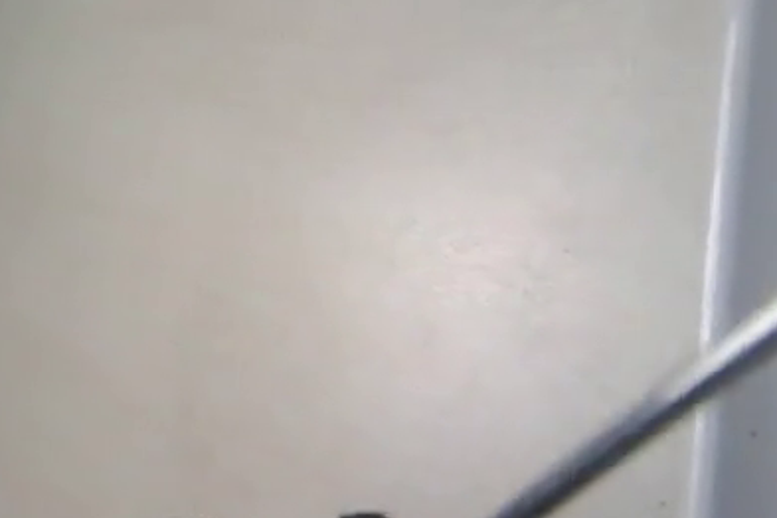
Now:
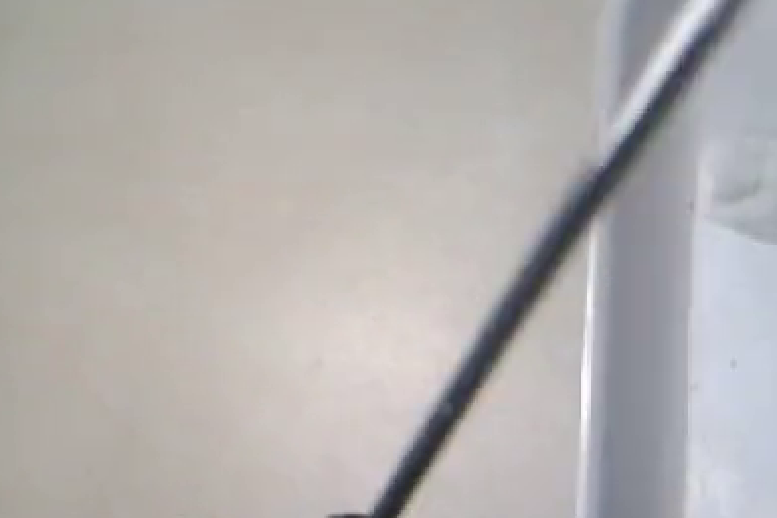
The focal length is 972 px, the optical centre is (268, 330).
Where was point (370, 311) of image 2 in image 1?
[472, 162]
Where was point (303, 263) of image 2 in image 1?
[400, 117]
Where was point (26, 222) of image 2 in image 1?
[112, 98]
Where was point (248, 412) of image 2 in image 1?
[339, 276]
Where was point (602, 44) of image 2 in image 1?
out of view
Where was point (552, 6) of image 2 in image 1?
out of view
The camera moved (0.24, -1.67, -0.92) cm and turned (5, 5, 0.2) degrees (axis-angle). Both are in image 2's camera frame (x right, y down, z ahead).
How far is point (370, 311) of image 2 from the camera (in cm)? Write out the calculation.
In image 1: (472, 162)
Lens distortion: small
Corrected for the turn = (472, 162) rotated by (-5, -5, -0.2) degrees = (383, 250)
Shift in y = 250 - 311 = -61 px
Pixels from centre = 250 - 330 = -80 px
Depth = (focal length * move down - pixels from centre * move ahead) / shift = (972 * (-1.67) - (-80) * (-0.92)) / (-61) = (-1623.24 - 73.6) / (-61) = -1696.84 / (-61) = 27.8 cm
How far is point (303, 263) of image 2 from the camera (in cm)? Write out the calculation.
In image 1: (400, 117)
Lens distortion: small
Corrected for the turn = (400, 117) rotated by (-5, -5, -0.2) degrees = (312, 206)
Shift in y = 206 - 263 = -57 px
Pixels from centre = 206 - 330 = -124 px
Depth = (focal length * move down - pixels from centre * move ahead) / shift = (972 * (-1.67) - (-124) * (-0.92)) / (-57) = (-1623.24 - 114.08) / (-57) = -1737.32 / (-57) = 30.5 cm
